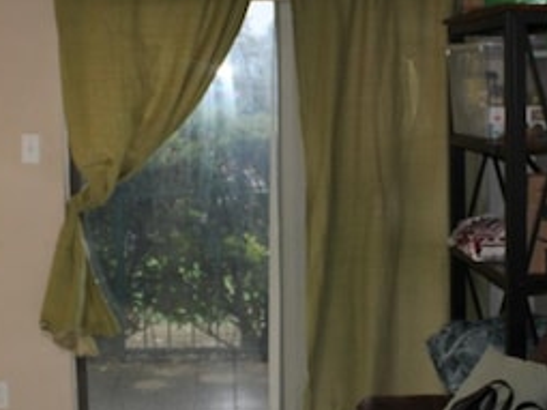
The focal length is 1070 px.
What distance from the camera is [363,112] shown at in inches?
168

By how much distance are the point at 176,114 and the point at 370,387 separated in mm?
1341

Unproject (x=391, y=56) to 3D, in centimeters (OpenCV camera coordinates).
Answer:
(47, -59, 423)

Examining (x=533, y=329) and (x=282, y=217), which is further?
(x=282, y=217)

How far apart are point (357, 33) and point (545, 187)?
1172 millimetres

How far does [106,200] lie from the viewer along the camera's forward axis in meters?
4.33

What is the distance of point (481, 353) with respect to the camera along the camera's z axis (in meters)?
3.64

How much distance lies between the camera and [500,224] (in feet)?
12.3

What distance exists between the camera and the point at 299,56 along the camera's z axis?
4.24 meters

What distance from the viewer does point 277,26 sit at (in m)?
4.35

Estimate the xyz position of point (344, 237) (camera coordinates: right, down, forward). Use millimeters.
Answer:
(287, 129, 4308)

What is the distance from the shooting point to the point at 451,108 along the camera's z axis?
4.06m

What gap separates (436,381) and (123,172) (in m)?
1.52

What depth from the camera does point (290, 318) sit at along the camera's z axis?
4.49m

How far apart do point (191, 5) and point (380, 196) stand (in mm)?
1061

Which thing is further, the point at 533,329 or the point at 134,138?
the point at 134,138

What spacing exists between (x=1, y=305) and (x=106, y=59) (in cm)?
109

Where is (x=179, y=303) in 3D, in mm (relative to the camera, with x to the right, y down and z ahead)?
(-389, 409, 4520)

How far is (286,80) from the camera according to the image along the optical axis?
4372 millimetres

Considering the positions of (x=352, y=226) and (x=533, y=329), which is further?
(x=352, y=226)

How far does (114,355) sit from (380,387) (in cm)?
112
